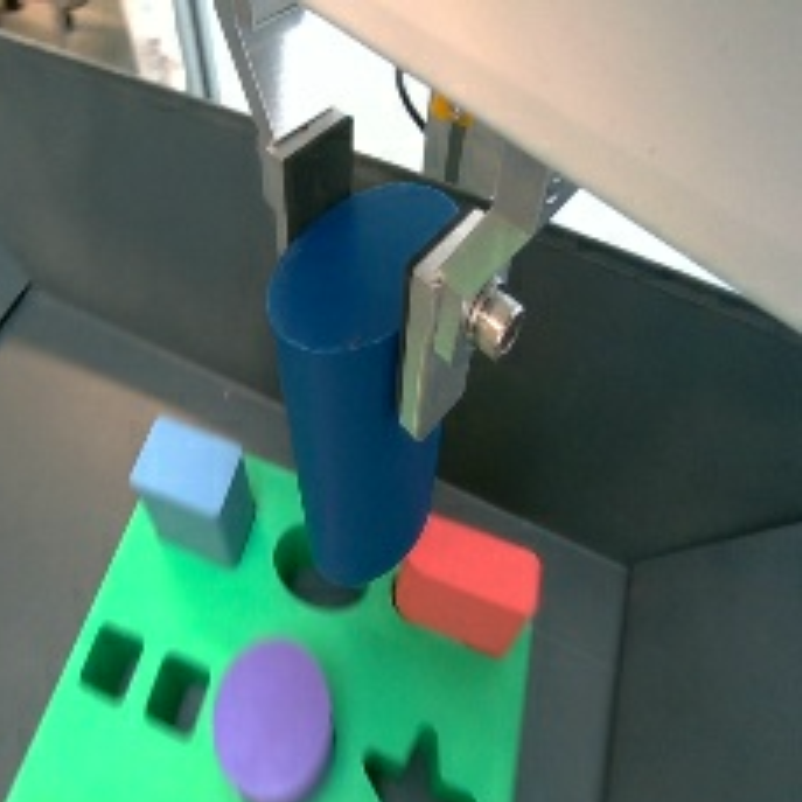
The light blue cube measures 6.6 centimeters across.
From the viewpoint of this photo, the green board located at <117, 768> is 26.6 centimeters away.
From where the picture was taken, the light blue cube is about 27.2 centimeters away.
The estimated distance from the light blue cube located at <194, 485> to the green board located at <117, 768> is 11.1 centimeters.
